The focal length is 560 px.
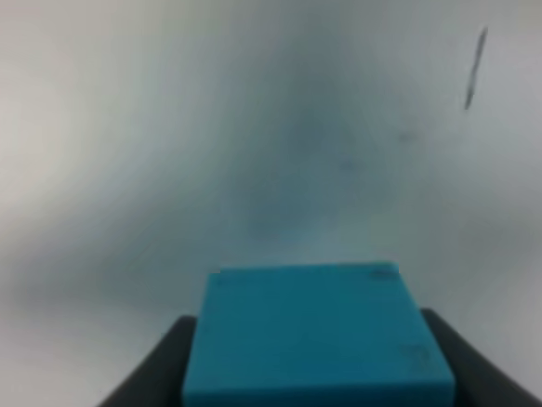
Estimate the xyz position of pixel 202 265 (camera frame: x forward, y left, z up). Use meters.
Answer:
(0.153, 0.019, -0.017)

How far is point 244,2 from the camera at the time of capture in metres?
0.14

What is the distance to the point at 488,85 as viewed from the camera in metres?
0.15

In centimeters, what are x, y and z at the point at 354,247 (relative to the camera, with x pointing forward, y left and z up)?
(16.1, -2.4, -1.3)

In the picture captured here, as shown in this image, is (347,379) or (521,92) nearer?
(347,379)

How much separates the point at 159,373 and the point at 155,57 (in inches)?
2.90

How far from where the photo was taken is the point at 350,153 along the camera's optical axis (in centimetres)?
15.3

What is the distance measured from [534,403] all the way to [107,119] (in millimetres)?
108

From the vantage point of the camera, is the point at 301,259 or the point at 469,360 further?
the point at 301,259

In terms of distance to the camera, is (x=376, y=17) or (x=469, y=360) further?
(x=376, y=17)

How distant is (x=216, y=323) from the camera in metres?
0.11

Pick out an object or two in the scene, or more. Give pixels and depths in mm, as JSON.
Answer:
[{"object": "light blue cube", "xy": [312, 343], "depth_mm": 104}]

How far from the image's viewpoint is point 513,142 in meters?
0.16

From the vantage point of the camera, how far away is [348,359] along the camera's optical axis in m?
0.10

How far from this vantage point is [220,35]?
0.14 meters

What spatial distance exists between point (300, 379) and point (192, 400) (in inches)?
0.70

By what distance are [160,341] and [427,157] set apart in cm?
9.1

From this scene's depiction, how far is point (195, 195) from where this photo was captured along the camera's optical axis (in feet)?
0.48
